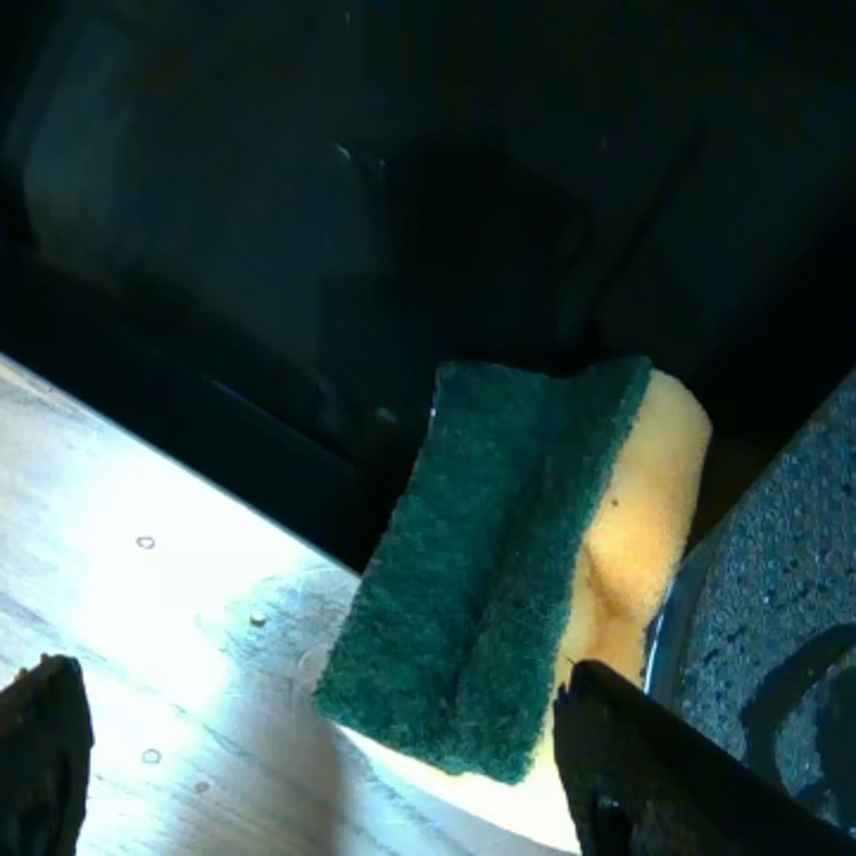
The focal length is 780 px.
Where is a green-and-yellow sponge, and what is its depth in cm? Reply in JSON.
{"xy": [510, 571], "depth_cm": 14.3}
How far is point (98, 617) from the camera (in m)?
0.228
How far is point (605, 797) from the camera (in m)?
0.081
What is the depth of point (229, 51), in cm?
17.6
